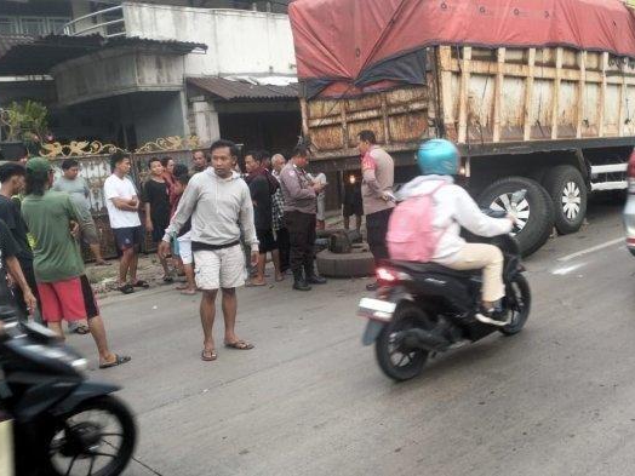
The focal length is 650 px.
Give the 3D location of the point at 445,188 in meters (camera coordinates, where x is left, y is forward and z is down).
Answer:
(-0.85, 4.32, -0.33)

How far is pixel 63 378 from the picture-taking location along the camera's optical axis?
2948 millimetres

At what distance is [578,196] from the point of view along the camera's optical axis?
8772mm

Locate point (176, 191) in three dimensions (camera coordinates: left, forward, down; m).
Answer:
(1.77, 8.31, -0.58)

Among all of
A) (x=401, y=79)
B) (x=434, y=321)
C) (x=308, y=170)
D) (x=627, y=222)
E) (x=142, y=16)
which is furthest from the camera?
(x=142, y=16)

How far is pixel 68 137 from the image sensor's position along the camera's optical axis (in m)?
15.5

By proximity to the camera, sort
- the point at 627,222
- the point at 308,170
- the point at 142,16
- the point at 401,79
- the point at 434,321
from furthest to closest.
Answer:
the point at 142,16 > the point at 308,170 > the point at 401,79 > the point at 627,222 > the point at 434,321

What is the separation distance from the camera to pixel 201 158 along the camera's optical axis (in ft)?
27.4

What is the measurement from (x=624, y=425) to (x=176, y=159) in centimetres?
981

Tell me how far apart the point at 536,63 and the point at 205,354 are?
5520 millimetres

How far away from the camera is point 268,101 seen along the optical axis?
14510mm

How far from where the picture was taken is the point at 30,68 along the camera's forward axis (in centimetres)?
1421

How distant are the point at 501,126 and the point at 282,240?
3140mm

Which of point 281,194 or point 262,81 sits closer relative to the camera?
point 281,194

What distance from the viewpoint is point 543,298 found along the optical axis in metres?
5.98

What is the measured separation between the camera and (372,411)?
3921mm

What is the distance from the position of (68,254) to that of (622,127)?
812 centimetres

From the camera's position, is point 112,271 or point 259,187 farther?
point 112,271

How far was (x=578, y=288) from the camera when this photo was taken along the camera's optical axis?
243 inches

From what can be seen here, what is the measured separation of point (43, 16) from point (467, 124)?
447 inches

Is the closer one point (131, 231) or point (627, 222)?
point (627, 222)

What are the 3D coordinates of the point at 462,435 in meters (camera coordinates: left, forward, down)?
(-0.78, 3.48, 1.07)

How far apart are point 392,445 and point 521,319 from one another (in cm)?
201
